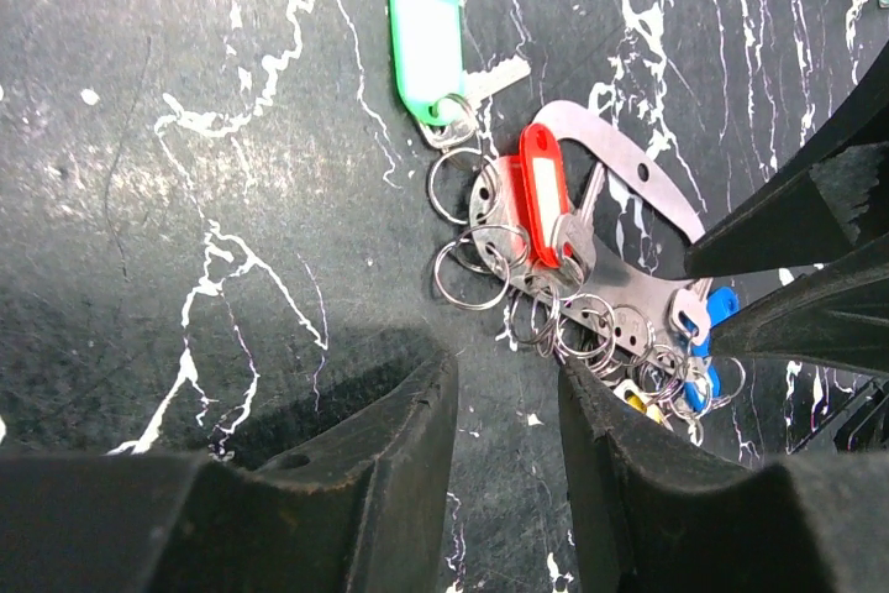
Seen in this image, does the red tag at (540, 147) lie right or left of the gripper?
A) left B) right
B
Moving the green tag at (437, 40) toward the silver key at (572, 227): is that a move to the left or to the right in this view?
A) left B) right
B
Up or down in the image: which way must the silver key move to reach the green tag at (437, 40)?
A) up B) down
A
